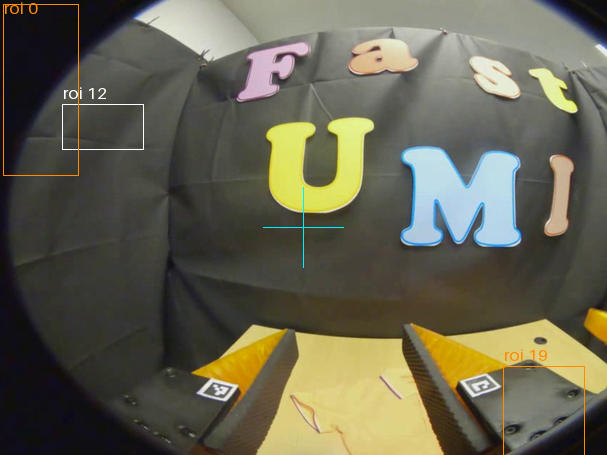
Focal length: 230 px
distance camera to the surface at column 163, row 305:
86.6 cm.
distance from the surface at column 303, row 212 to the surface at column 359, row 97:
57.4 cm.
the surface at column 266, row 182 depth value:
82.9 cm.
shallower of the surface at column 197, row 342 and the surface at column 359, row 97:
The surface at column 359, row 97.
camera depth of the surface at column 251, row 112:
91.7 cm.
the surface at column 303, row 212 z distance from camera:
76.9 cm.
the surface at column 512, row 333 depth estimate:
47.4 cm.
